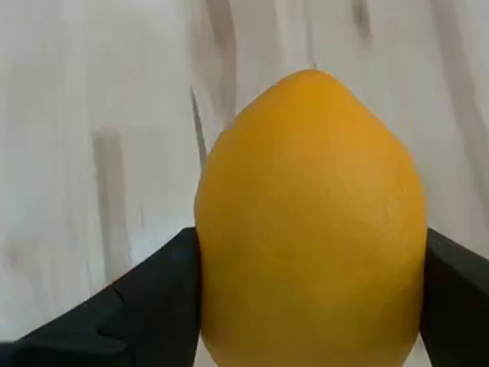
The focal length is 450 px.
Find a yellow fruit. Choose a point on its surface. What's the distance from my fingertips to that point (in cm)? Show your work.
Where the fingertips would meet: pixel (316, 252), depth: about 10.9 cm
Yellow fruit: pixel (309, 202), depth: about 8.3 cm
Forward = object depth - fingertip depth = 8.3 - 10.9 = -2.6 cm
Right of the fingertips: about -0.4 cm
Down from the fingertips: about -1.4 cm
Distance = sqrt(forward^2 + right^2 + down^2) = sqrt((-2.6)^2 + (-0.4)^2 + (-1.4)^2) = 3.0 cm
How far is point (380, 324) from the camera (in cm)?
8.5
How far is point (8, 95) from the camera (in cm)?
19.0
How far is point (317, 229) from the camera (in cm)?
8.3
